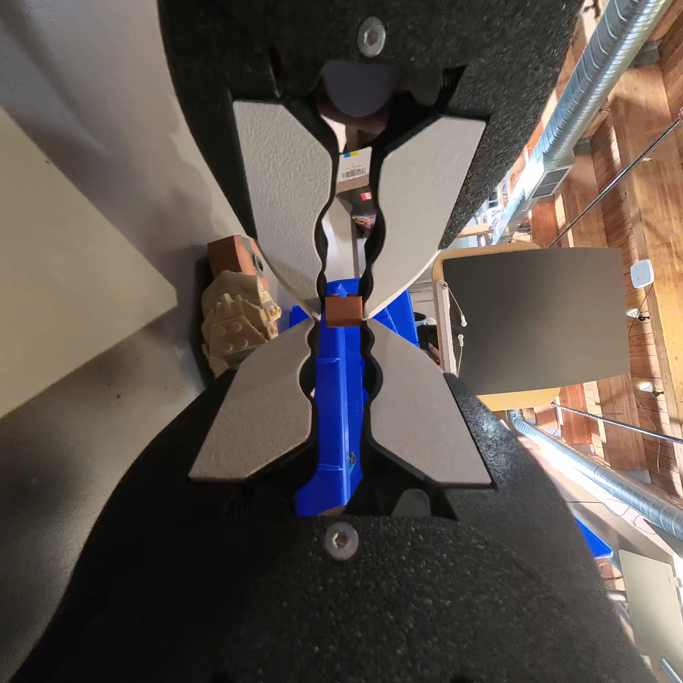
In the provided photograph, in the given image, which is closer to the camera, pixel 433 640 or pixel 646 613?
pixel 433 640

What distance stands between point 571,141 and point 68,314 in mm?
4702

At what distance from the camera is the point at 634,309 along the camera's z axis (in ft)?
10.890

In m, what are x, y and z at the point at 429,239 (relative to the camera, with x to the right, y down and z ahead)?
(0.032, -0.037, 0.103)

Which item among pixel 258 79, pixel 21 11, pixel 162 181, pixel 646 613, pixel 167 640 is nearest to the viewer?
pixel 167 640

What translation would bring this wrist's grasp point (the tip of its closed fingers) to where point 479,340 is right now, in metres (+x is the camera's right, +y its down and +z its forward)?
(0.284, 0.006, 0.445)

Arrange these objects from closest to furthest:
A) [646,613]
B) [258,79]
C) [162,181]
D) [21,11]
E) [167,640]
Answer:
[167,640] → [258,79] → [21,11] → [162,181] → [646,613]

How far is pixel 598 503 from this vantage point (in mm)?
3589

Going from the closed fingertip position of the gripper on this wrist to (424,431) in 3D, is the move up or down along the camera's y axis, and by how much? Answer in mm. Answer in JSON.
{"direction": "down", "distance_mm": 32}

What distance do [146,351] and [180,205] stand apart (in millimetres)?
79

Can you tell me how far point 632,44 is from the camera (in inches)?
89.19

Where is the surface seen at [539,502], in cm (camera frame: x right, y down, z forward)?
(4.2, 3.4, 6.0)

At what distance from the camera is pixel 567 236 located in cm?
419.1

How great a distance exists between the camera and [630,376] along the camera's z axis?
363.9 cm

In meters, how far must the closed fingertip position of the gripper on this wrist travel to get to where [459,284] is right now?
0.520

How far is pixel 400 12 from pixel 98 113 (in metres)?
0.121

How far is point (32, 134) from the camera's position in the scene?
0.091 m

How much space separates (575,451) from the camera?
3862 mm

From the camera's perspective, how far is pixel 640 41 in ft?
7.349

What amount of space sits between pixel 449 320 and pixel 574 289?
286 millimetres

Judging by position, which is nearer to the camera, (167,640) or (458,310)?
(167,640)

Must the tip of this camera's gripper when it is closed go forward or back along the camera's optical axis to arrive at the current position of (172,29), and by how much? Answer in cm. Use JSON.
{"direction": "back", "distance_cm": 8.0}

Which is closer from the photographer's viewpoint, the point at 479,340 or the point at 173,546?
the point at 173,546

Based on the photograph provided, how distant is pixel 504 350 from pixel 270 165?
0.622 meters

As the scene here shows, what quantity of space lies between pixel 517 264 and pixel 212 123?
0.658 meters

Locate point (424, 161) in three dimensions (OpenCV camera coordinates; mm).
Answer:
(24, -53, 84)

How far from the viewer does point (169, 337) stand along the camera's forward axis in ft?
0.434
